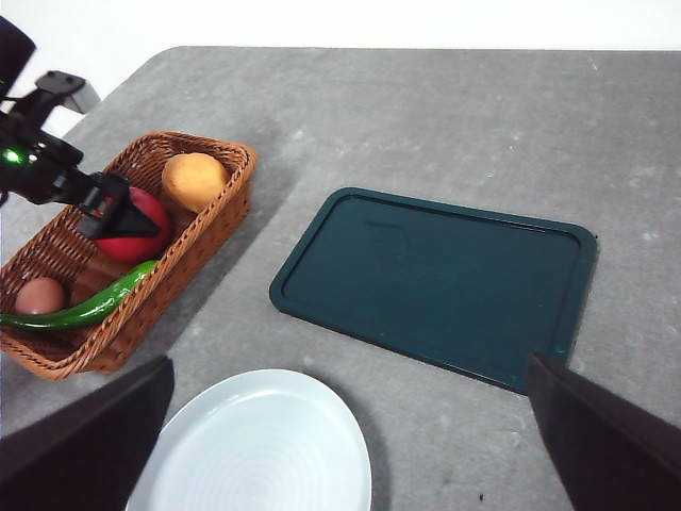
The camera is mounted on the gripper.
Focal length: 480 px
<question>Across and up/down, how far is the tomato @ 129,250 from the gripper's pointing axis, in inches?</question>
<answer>The alignment correction needed for the tomato @ 129,250 in the end effector's frame is 8.8 in left and 4.1 in down.</answer>
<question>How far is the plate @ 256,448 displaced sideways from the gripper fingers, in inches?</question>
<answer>2.8 in left to line up with the plate @ 256,448.</answer>
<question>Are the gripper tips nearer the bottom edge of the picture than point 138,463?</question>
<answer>Nope.</answer>
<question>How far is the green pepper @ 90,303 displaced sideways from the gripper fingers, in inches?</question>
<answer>9.9 in left to line up with the green pepper @ 90,303.</answer>
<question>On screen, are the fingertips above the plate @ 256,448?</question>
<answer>Yep.</answer>
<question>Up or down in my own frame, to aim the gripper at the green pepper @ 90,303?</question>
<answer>In the gripper's frame, the vertical direction toward the green pepper @ 90,303 is down.</answer>
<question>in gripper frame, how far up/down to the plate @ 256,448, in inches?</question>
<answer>The up/down move of the end effector in its own frame that lines it up with the plate @ 256,448 is 8.0 in down.</answer>
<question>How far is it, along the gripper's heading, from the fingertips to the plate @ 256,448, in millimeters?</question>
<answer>Still 187 mm.</answer>
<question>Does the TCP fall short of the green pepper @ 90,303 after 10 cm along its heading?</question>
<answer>yep</answer>
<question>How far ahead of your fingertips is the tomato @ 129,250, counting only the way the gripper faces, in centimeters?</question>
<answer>Around 35.7 cm forward.</answer>
